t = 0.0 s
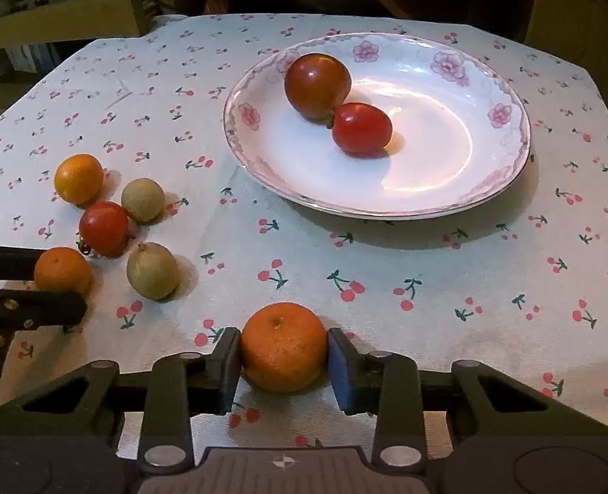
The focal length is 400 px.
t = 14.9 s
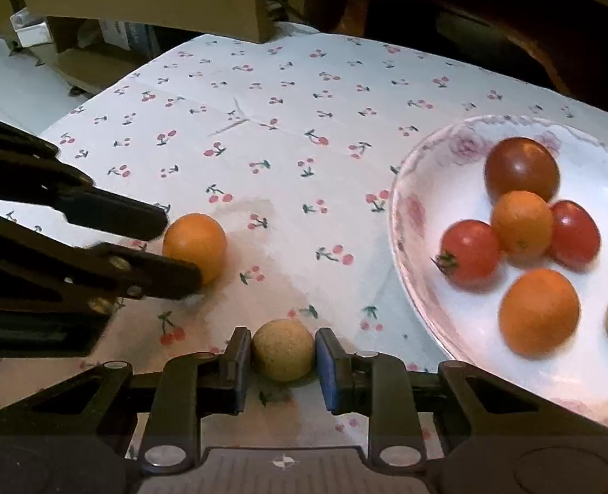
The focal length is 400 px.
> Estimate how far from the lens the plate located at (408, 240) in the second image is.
16.8 cm
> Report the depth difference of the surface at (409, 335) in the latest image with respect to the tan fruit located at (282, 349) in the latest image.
3.7 cm
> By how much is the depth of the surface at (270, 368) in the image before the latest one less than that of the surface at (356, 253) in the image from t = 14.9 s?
7.1 cm
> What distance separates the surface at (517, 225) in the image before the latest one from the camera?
19.7 cm
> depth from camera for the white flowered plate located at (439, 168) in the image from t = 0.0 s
21.7 cm
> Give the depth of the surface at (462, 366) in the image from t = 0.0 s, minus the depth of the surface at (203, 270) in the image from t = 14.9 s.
-8.3 cm
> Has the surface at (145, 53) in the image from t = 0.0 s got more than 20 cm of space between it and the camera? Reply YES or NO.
YES
